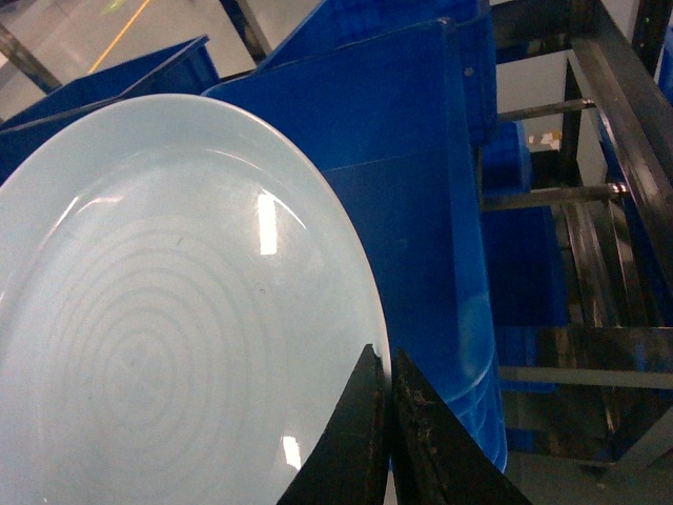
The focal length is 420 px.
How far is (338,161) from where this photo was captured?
60.9 centimetres

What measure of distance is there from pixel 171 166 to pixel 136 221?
0.024 meters

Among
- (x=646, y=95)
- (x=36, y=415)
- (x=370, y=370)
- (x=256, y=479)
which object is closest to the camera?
(x=370, y=370)

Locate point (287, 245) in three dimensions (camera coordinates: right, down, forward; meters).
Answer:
(-0.016, -0.004, 0.120)

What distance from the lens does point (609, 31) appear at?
2.261ft

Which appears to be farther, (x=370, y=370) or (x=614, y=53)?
(x=614, y=53)

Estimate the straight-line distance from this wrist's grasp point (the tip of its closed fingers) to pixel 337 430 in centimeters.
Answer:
3.2

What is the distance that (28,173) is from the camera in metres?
0.141

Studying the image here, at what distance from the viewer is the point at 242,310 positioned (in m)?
0.125

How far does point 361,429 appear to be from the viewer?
0.071 meters

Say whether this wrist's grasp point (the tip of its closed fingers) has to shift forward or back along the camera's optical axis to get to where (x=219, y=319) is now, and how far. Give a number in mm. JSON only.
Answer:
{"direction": "forward", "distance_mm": 27}

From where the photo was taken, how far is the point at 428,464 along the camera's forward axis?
66 mm

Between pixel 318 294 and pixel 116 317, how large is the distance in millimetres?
79

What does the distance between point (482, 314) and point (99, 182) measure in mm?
162

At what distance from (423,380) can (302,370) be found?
4.1 cm

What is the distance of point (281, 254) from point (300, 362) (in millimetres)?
31

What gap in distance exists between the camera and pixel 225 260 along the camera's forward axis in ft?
0.430

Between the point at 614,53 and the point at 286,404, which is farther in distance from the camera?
the point at 614,53

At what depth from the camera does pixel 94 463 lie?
136 mm

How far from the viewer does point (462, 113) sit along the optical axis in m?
0.315

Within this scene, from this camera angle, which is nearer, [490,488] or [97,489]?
[490,488]

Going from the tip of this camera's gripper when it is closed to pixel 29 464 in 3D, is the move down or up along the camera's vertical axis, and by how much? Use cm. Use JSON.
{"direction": "down", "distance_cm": 4.5}

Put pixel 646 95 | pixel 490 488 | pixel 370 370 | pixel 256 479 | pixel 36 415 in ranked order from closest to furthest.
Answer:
pixel 490 488 < pixel 370 370 < pixel 256 479 < pixel 36 415 < pixel 646 95

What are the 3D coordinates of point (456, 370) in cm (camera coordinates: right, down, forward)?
(4.8, 4.7, 18.0)

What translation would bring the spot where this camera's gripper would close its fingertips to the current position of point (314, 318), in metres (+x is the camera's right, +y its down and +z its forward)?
(-0.017, -0.007, 0.012)

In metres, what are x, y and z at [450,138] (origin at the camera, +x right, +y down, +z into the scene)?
(0.074, -0.085, 0.291)
